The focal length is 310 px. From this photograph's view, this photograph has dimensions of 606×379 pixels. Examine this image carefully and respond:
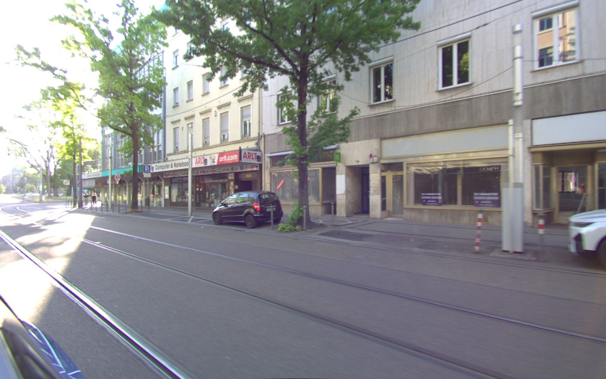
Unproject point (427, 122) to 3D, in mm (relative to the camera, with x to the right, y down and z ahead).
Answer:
(5516, -2734, 13487)

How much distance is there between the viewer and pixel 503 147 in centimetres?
1173

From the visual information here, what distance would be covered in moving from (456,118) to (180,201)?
2344 cm

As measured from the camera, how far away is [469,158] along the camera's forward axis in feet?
40.8

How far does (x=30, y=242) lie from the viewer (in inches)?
405

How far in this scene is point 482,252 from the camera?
7.90 meters

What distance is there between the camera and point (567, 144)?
1039 cm

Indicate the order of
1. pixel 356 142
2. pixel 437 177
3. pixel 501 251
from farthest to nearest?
pixel 437 177, pixel 356 142, pixel 501 251

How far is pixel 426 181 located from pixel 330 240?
1162 centimetres

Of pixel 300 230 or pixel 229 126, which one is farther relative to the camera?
pixel 229 126

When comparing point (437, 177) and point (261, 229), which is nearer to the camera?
point (261, 229)

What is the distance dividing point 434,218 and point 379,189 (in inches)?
110

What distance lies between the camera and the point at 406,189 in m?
14.2

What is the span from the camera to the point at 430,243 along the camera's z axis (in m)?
9.56

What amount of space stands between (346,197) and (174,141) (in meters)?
19.8

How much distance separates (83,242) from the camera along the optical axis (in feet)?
34.3

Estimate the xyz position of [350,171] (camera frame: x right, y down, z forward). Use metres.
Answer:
(2.76, -0.87, 16.65)

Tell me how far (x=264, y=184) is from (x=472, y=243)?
44.4 feet

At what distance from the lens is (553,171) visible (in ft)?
39.8

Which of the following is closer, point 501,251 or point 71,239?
point 501,251

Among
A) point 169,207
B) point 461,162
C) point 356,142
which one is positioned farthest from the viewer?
point 169,207

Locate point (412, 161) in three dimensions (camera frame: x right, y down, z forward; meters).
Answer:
(5.06, -1.17, 13.98)

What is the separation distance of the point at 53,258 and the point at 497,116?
1465cm
